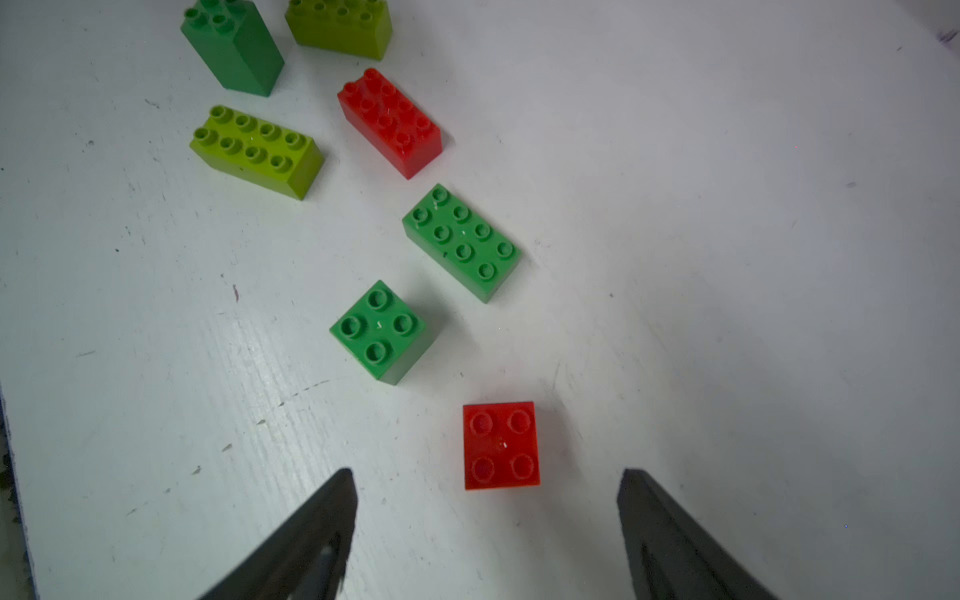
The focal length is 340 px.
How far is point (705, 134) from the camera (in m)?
0.249
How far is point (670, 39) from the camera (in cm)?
27.5
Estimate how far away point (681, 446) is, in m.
0.186
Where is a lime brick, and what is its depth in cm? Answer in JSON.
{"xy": [261, 153], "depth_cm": 19.6}
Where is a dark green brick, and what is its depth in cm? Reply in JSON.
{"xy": [448, 230], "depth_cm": 18.9}
